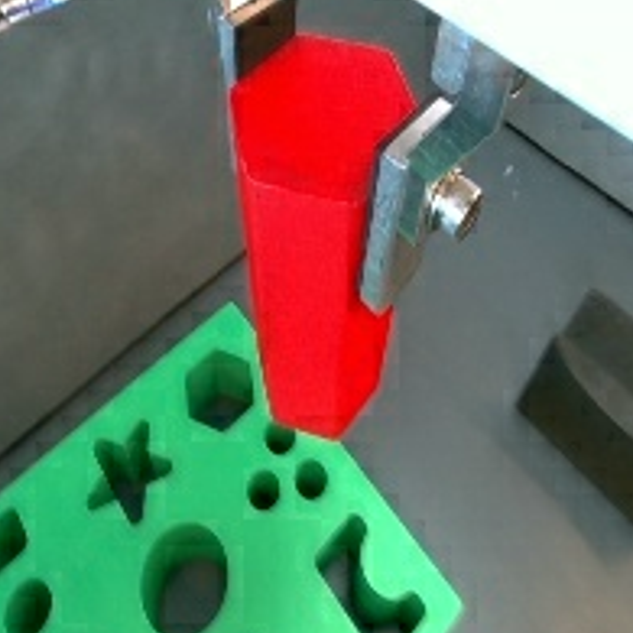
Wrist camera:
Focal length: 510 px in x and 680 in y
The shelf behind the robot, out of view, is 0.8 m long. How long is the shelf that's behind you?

The shelf is 0.8 m long.

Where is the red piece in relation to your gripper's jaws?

The red piece is held between the gripper's two metal jaws.

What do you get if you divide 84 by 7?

It's 12.

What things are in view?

A red hexagonal prism, metal gripper jaws, a green board with shaped holes and a dark block are in view.

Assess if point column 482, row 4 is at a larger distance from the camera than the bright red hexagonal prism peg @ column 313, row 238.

nope

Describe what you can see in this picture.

A metal gripper holds a red hexagonal prism above a dark surface, where a green board with variously shaped holes lies near a dark block.

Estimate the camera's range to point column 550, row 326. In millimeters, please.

about 480 mm

